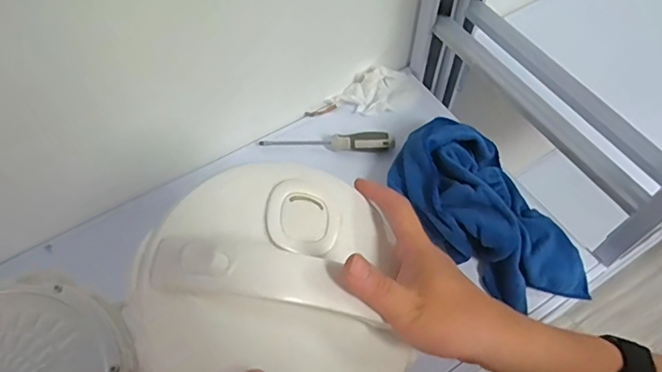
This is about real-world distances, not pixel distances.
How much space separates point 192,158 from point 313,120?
0.608 ft

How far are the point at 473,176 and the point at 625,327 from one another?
1.30 meters

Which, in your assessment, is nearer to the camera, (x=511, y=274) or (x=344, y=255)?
(x=344, y=255)

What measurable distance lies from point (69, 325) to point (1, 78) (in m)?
0.40

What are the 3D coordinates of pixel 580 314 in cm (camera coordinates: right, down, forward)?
(77.8, 40.2, 156.7)

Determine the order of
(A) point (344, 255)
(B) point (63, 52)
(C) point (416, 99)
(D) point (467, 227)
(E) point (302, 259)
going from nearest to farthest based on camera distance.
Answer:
(E) point (302, 259), (A) point (344, 255), (D) point (467, 227), (B) point (63, 52), (C) point (416, 99)

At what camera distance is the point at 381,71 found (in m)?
0.74

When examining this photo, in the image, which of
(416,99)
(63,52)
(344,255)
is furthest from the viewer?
(416,99)

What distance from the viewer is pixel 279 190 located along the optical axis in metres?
0.38

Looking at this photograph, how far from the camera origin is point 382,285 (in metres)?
0.33

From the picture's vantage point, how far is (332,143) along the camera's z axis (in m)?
0.70

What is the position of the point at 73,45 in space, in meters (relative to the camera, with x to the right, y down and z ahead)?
(-0.327, -0.179, 0.639)

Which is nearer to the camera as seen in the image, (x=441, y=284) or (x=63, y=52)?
(x=441, y=284)

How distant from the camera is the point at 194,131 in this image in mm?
718

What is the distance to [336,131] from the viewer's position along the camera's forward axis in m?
0.73

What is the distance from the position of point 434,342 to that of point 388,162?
387 mm

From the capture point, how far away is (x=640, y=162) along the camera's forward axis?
0.59 metres

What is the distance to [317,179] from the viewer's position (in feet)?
1.31

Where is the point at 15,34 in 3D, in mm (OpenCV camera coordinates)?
(-382, -183, 608)

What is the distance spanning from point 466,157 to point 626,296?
4.247 ft

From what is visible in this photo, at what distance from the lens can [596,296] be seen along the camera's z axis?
63.21 inches

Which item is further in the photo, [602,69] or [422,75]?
[602,69]
